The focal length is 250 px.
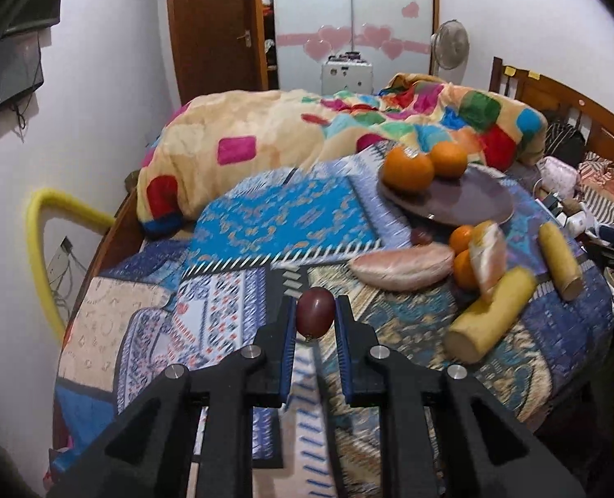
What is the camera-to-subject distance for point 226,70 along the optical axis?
76.33 inches

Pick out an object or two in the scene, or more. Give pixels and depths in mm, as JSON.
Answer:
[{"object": "dark red fruit", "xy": [315, 312], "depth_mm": 110}, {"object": "bedspread", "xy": [242, 304], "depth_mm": 205}]

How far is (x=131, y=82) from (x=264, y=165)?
1758 mm

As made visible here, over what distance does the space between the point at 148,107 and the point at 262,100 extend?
156.5 centimetres

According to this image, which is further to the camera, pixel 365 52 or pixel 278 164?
pixel 365 52

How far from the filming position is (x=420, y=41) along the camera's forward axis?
145.0 centimetres

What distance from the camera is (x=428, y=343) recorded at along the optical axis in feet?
0.53

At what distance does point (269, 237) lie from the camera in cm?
26.6

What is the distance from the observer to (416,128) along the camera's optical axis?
57.5 cm

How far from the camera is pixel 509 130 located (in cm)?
49.0

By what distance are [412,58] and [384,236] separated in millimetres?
2234

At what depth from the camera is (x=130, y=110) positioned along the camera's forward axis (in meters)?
1.28

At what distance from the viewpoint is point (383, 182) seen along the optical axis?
29.5 centimetres

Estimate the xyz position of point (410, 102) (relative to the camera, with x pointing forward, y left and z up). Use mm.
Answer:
(875, -435, 618)

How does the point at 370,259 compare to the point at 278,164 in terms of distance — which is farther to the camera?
the point at 278,164

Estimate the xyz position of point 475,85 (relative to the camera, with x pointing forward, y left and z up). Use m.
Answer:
(1.276, -1.247, 1.216)

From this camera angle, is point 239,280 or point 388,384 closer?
point 388,384

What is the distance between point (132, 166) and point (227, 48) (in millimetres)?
1483
